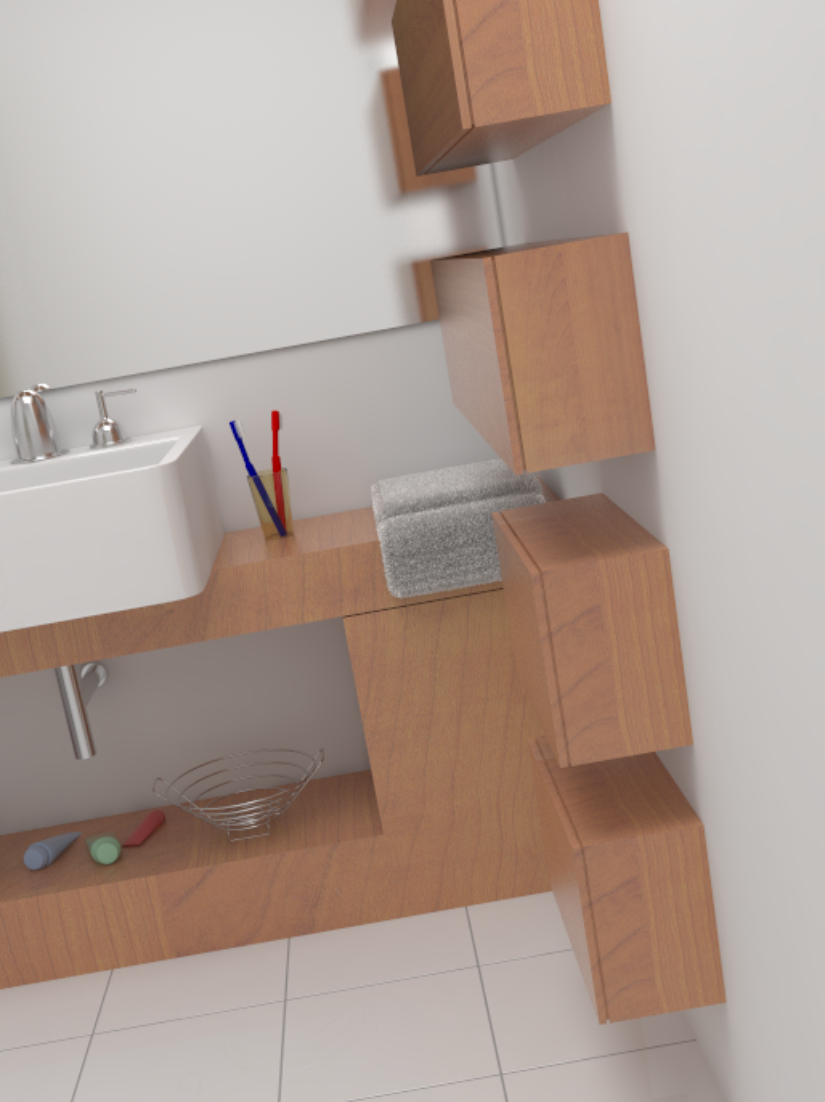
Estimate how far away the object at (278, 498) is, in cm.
265.4
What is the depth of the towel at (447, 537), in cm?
261.5
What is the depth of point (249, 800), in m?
2.666
